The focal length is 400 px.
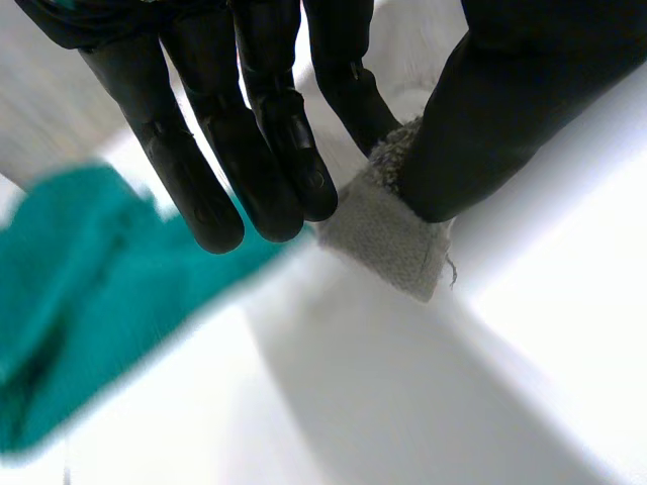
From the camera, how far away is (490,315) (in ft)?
0.547

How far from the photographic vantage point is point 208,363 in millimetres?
226

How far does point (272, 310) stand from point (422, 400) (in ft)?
0.331

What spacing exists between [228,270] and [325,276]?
0.069 metres

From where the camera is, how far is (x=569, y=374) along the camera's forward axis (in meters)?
0.140

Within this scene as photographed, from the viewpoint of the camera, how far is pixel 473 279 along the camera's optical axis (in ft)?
0.592

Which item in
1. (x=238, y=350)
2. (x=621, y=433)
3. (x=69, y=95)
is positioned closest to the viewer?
(x=621, y=433)

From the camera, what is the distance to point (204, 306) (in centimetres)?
25.1

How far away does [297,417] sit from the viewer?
0.597 ft

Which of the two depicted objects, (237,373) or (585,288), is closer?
(585,288)

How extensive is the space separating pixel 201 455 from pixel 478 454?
13.2 centimetres

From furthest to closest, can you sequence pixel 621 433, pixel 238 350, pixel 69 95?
1. pixel 69 95
2. pixel 238 350
3. pixel 621 433

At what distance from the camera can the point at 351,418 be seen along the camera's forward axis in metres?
0.170

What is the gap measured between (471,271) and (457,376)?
0.163 feet

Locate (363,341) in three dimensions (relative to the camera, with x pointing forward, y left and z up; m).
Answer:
(0.189, -0.019, -0.045)

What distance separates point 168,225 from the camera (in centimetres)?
30.4

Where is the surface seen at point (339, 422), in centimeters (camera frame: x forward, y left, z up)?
(17.1, -0.6, -7.7)

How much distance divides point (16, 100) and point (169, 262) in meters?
0.493

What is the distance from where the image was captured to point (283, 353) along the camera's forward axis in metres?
0.207

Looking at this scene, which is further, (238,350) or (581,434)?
(238,350)

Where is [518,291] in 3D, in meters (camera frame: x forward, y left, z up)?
(0.167, -0.082, -0.019)

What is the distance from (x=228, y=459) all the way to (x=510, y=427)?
0.415 feet

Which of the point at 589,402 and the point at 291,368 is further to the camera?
the point at 291,368
